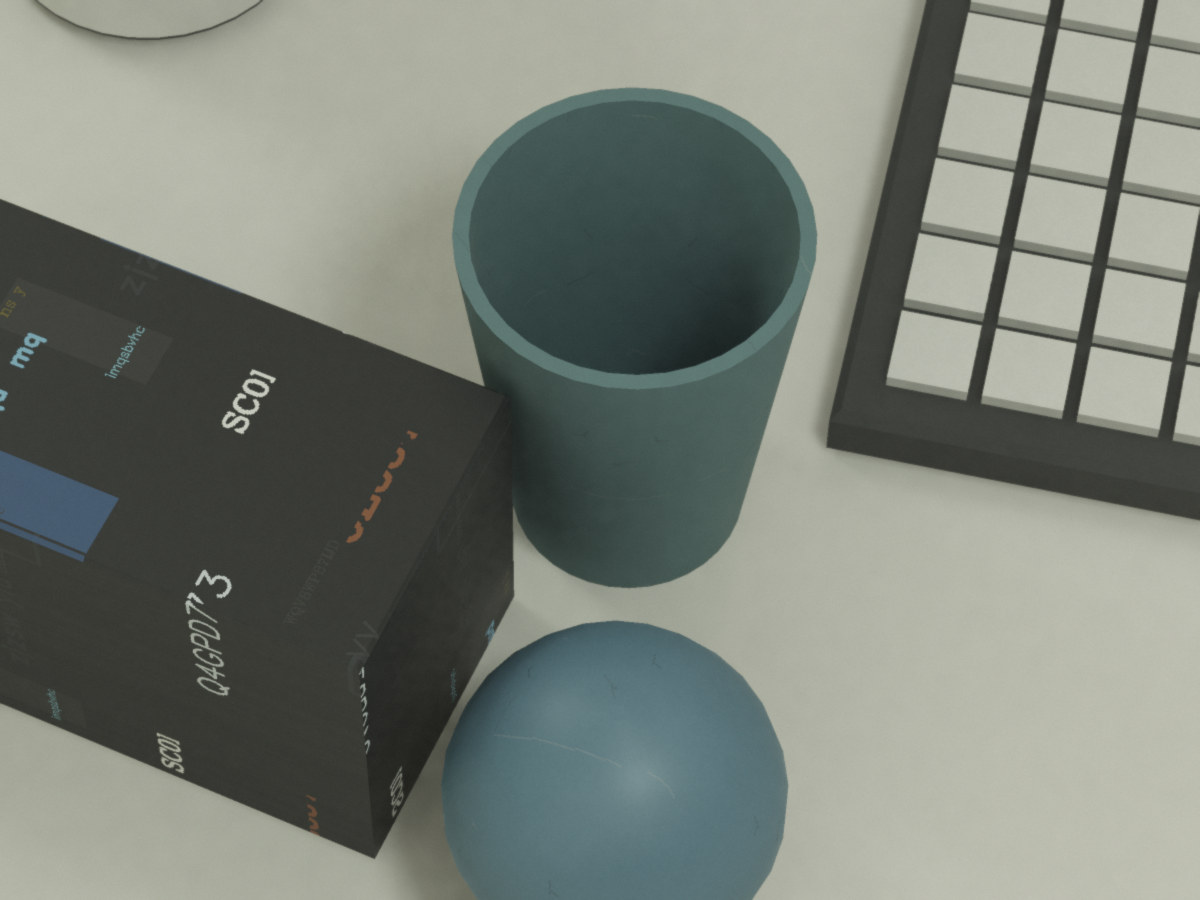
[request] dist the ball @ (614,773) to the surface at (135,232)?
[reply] About 193 mm
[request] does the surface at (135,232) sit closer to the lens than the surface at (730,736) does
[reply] Nope
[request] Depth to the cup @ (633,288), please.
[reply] About 805 mm
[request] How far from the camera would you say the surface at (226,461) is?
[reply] About 738 mm
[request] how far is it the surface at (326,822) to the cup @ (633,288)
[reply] About 120 mm
